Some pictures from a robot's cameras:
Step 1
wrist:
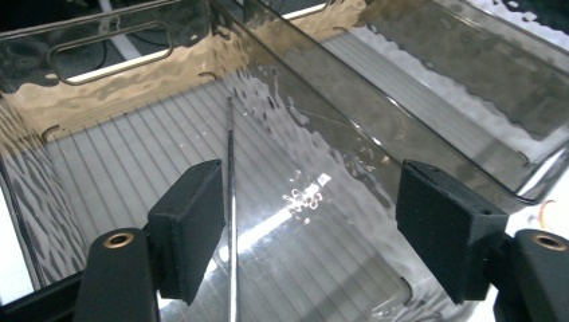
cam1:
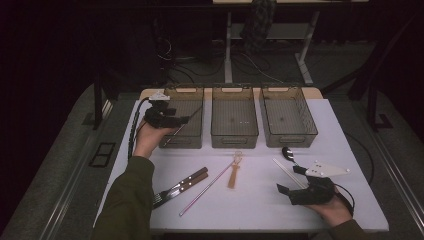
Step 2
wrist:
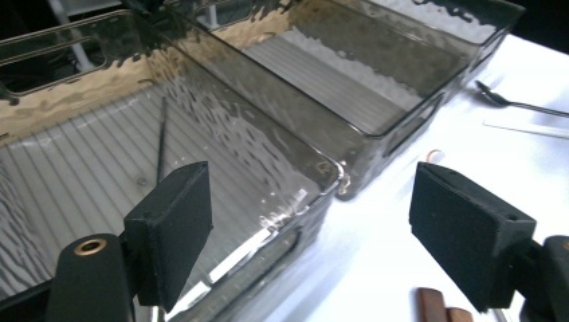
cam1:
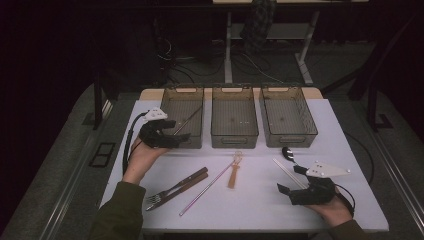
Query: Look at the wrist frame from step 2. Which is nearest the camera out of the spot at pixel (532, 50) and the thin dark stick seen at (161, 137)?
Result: Between the spot at pixel (532, 50) and the thin dark stick seen at (161, 137), the one more in the foreground is the thin dark stick seen at (161, 137).
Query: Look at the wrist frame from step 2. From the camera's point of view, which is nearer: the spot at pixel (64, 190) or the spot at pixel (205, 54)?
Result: In the comparison between the spot at pixel (64, 190) and the spot at pixel (205, 54), the closer to the camera is the spot at pixel (64, 190).
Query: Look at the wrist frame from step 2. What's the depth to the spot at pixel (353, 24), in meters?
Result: The distance between the lens and the spot at pixel (353, 24) is 0.326 m.
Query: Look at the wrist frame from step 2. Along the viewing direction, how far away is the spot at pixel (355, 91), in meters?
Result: The distance between the lens and the spot at pixel (355, 91) is 0.341 m.
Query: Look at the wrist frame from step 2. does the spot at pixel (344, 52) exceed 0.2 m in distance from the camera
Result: yes
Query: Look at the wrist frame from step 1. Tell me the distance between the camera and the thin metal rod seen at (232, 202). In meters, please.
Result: Judging by eye, the thin metal rod seen at (232, 202) is 0.207 m from the camera.
